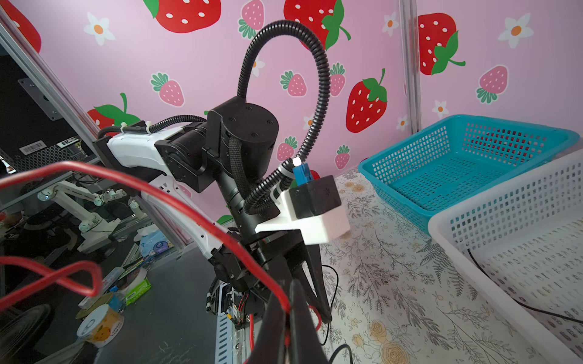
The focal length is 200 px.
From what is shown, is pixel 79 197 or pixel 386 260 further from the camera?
pixel 79 197

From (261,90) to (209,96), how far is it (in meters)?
0.163

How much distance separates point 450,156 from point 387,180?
205 mm

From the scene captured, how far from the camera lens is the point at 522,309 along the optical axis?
23.2 cm

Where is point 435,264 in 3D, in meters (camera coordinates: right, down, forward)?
(0.292, 0.163, 0.404)

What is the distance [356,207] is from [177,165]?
0.501 meters

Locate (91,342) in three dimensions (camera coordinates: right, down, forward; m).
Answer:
(-0.511, 0.404, 0.530)

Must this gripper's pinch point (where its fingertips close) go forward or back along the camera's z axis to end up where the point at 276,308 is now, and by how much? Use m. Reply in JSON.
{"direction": "back", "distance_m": 0.019}

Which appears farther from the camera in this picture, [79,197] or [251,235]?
[79,197]

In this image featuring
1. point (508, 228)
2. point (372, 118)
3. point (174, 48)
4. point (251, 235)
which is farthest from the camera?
point (372, 118)

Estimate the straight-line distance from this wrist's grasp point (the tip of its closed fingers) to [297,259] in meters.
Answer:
0.137

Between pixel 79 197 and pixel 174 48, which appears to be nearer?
pixel 174 48

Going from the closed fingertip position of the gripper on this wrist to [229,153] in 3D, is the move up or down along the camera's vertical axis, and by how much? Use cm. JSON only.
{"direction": "up", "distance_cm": 7.3}

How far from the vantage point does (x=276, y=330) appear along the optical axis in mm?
65

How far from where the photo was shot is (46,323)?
0.902 metres

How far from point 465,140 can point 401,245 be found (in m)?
0.382

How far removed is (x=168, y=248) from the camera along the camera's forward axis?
2.583ft

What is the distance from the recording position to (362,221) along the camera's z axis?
22.04 inches

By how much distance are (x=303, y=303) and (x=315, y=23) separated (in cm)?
72.9

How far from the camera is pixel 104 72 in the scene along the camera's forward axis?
0.545 metres

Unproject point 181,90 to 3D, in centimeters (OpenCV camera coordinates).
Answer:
(-31.5, -23.9, 60.3)

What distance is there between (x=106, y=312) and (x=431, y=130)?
102.7 centimetres

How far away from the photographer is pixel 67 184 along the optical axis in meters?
0.946

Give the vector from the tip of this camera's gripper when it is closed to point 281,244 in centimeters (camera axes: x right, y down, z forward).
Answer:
(-0.6, 1.5, 11.7)

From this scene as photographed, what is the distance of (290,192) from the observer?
0.526ft

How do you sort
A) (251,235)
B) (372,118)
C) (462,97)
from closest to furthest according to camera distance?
1. (251,235)
2. (462,97)
3. (372,118)

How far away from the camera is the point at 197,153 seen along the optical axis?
0.826ft
